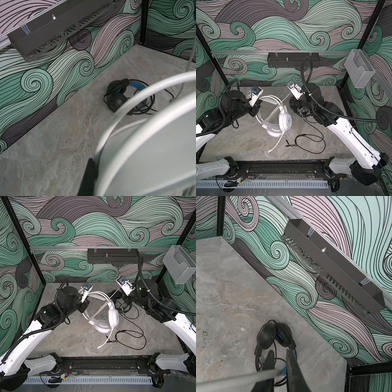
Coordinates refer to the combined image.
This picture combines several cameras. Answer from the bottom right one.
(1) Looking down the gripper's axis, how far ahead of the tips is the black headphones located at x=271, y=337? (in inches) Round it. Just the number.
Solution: 10
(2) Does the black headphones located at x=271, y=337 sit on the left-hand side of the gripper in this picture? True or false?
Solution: True
